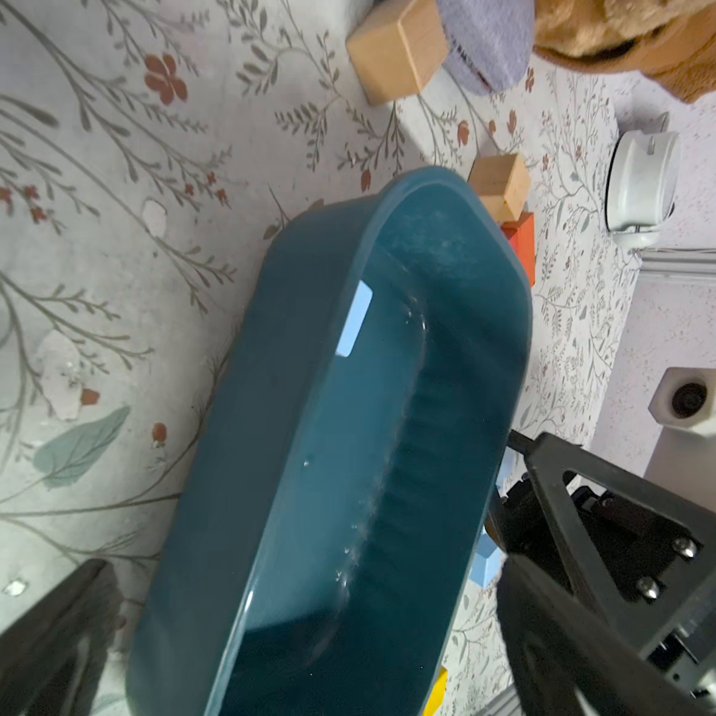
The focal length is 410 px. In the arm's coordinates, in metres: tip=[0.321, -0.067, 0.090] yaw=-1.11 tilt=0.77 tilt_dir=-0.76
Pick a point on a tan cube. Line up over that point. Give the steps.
Tan cube: pixel (399, 48)
Going straight down, the gripper lands at: (251, 522)
Offset right in the image: about 0.103 m
Offset up in the image: about 0.147 m
Image right, in the arm's axes = (cos(yaw), sin(yaw)) = (cos(-1.11), sin(-1.11)) = (0.445, -0.896)
Image up, in the arm's axes = (-sin(yaw), cos(yaw)) = (0.896, 0.445)
Move = offset right * image right + offset up * image up = 0.103 * (0.445, -0.896) + 0.147 * (0.896, 0.445) = (0.178, -0.027) m
New position = tip + move = (0.321, -0.067) + (0.178, -0.027) = (0.499, -0.094) m
Length of the move = sqrt(0.178^2 + (-0.027)^2) = 0.180 m
Lined up before moving (within 0.02 m)? 0.180 >= 0.02, so no
